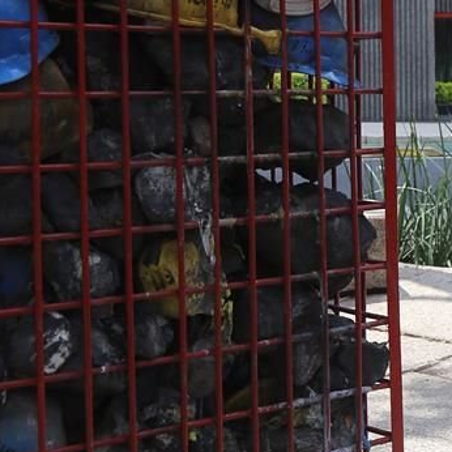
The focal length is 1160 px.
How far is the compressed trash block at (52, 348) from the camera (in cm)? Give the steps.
Edges: (6, 347), (78, 347)
Real size ~ 11.4 cm
Apparent size = 78 - 6 = 72 px
Distance from the camera = focal length * real size / apparent size = 1160 * 11.4 / 72 = 183.7 cm
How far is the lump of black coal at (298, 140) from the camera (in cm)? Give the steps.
Edges: (254, 140), (352, 140)
Real size ~ 18.2 cm
Apparent size = 352 - 254 = 98 px
Distance from the camera = focal length * real size / apparent size = 1160 * 18.2 / 98 = 215.4 cm
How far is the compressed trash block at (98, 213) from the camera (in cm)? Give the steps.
Edges: (41, 201), (121, 201)
Real size ~ 12.7 cm
Apparent size = 121 - 41 = 80 px
Distance from the camera = focal length * real size / apparent size = 1160 * 12.7 / 80 = 184.2 cm
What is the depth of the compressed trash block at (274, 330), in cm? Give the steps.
Edges: (297, 289), (297, 386)
Real size ~ 17.9 cm
Apparent size = 386 - 289 = 97 px
Distance from the camera = focal length * real size / apparent size = 1160 * 17.9 / 97 = 214.1 cm
